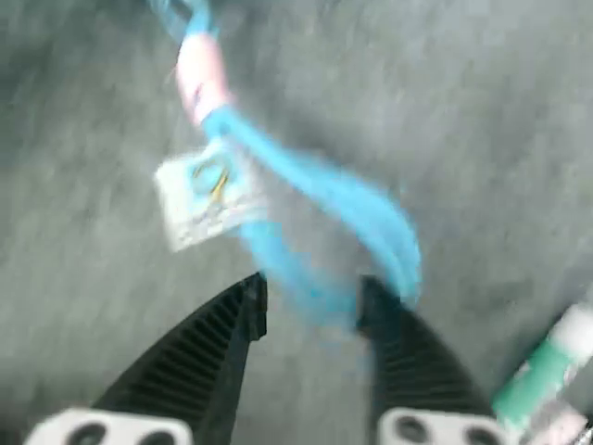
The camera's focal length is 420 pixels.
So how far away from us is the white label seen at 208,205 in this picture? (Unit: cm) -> 18.6 centimeters
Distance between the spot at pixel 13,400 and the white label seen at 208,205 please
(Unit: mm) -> 135 millimeters
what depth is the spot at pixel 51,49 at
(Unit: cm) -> 16.8 centimeters
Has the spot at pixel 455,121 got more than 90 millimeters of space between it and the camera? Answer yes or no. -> yes
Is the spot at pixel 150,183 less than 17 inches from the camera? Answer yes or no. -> yes
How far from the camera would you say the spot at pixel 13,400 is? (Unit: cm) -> 19.8 centimeters
